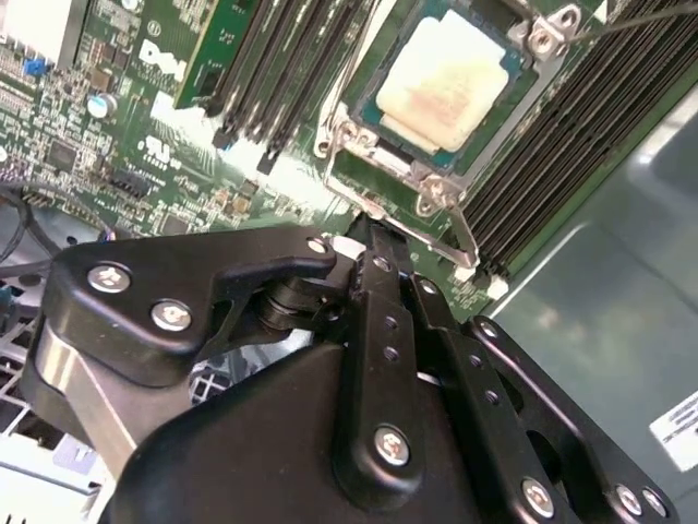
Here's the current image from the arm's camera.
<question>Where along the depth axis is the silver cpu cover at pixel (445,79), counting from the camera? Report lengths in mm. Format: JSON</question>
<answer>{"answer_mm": 171}</answer>
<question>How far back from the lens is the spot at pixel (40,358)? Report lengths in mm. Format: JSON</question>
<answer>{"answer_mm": 72}</answer>
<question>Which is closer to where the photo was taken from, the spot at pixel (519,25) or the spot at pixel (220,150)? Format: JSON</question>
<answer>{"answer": "spot at pixel (519,25)"}</answer>
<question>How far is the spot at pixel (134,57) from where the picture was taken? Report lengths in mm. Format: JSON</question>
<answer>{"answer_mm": 177}</answer>
